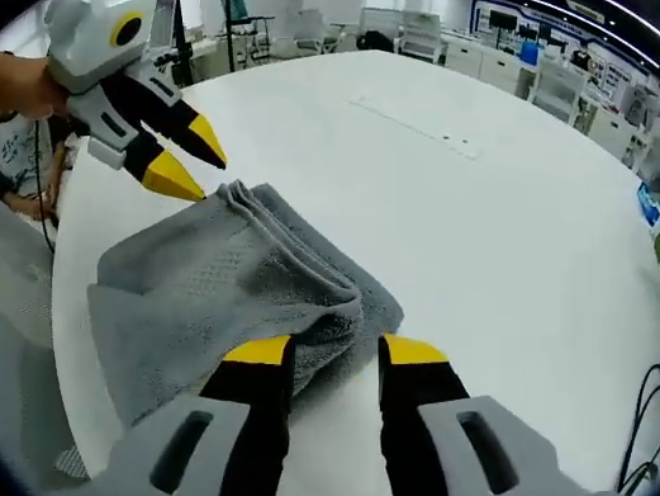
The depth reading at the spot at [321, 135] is 37.2 cm.
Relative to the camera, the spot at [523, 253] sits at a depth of 22.9 cm.
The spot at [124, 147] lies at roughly 13.1 cm from the camera.
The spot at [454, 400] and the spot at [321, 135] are 37.7 cm apart.
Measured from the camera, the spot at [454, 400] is 6.4 cm away.
